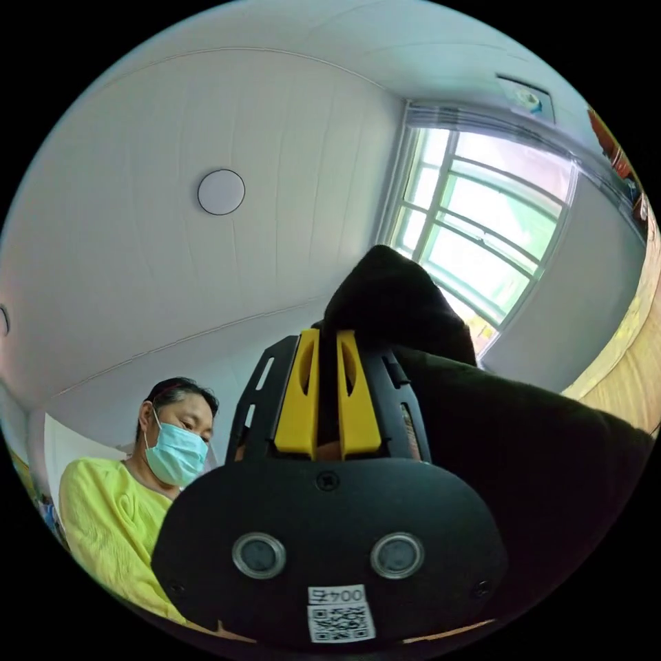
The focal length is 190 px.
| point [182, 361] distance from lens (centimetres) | 179 |
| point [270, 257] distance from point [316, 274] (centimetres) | 71 |
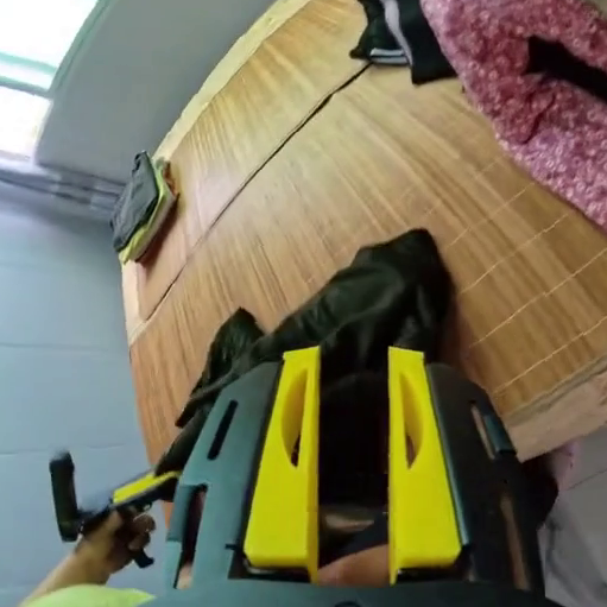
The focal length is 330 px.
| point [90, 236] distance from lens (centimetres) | 182 |
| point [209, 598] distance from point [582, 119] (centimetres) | 47 |
